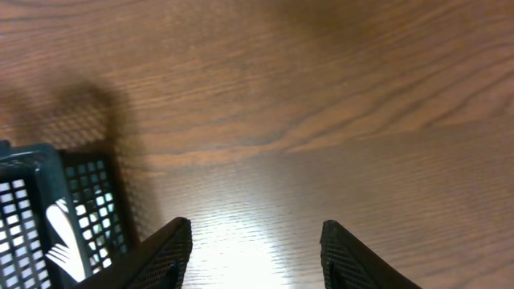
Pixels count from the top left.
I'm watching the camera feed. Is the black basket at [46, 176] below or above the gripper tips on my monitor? Above.
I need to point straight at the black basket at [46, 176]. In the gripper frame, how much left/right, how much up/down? Left 0.253 m and down 0.095 m.
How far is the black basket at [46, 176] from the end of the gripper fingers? 0.333 m.
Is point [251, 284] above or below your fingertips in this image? Below.
